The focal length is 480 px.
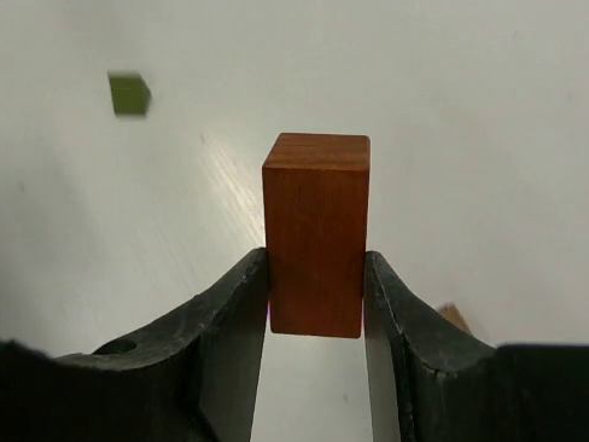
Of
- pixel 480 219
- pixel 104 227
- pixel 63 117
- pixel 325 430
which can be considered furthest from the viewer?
pixel 63 117

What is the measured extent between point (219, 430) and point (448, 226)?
332mm

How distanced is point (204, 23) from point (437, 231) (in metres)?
0.305

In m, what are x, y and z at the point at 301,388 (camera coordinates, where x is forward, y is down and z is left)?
(0.359, 0.125, -0.006)

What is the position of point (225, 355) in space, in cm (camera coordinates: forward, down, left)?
(9.4, 2.6, 1.3)

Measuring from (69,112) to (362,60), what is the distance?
0.279m

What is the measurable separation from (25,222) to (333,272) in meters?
0.365

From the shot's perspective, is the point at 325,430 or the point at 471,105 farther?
the point at 471,105

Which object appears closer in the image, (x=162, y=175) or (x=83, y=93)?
(x=162, y=175)

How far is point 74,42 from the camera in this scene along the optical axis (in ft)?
1.563

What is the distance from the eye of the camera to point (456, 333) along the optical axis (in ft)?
0.267

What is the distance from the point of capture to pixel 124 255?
0.404m

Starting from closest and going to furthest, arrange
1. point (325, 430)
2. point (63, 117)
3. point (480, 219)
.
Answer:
point (325, 430), point (480, 219), point (63, 117)

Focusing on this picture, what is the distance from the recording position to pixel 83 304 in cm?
39.4

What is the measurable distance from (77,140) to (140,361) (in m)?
0.425

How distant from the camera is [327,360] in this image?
0.364m

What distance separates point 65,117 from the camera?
0.450 meters

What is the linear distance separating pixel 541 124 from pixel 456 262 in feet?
0.510

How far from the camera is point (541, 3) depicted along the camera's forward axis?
450 millimetres

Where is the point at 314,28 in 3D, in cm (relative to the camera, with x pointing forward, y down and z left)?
(46.0, -19.0, -2.0)

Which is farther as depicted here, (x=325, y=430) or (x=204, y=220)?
(x=204, y=220)

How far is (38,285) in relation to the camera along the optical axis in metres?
0.402

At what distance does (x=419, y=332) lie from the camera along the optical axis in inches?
3.23
